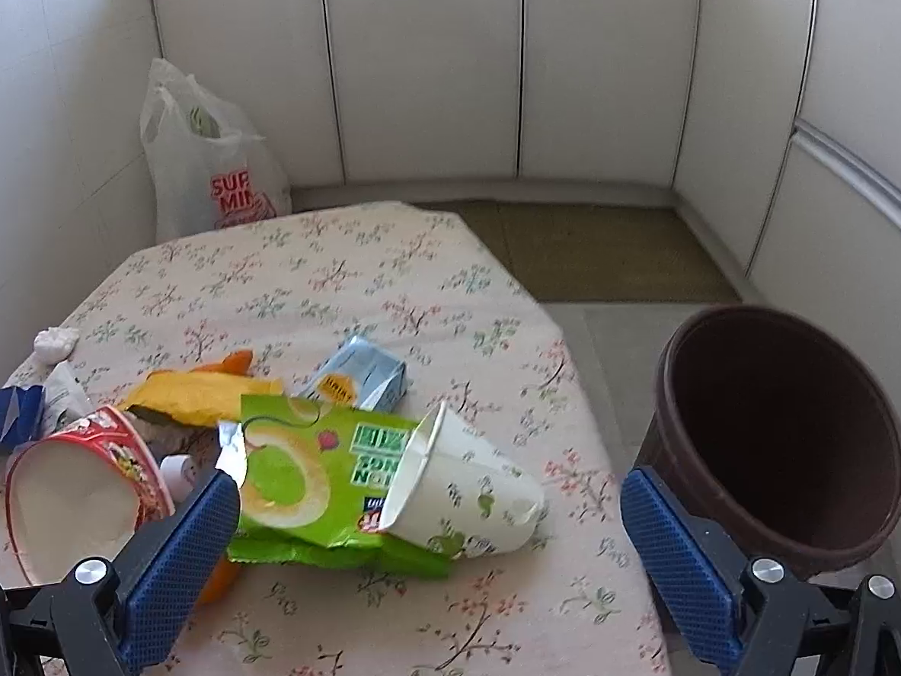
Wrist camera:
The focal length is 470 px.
Would you say the white paper cup near (460,500) is wider than 22 centimetres? True or false? Answer: false
Of the white paper cup near (460,500) and the brown bin, which is a longer way from the camera? Answer in a sentence. Answer: Seen from the camera, of the white paper cup near (460,500) and the brown bin the further one is the brown bin.
Depth reading at the green snack bag? Answer in a sentence. Answer: Relative to the camera, the green snack bag sits at a depth of 26.8 centimetres.
